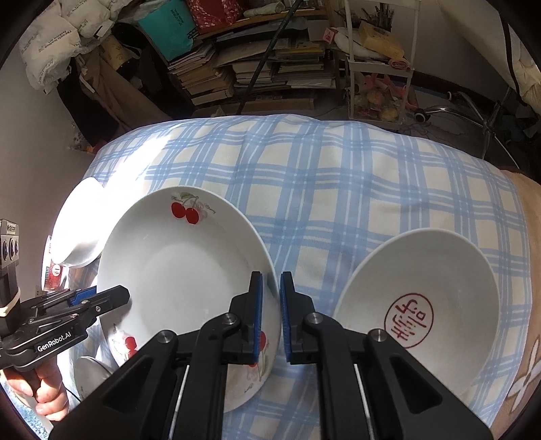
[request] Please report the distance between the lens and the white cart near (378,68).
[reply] 0.395 m.
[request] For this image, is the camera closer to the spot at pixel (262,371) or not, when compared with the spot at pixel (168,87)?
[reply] Yes.
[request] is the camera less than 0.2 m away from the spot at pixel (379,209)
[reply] Yes.
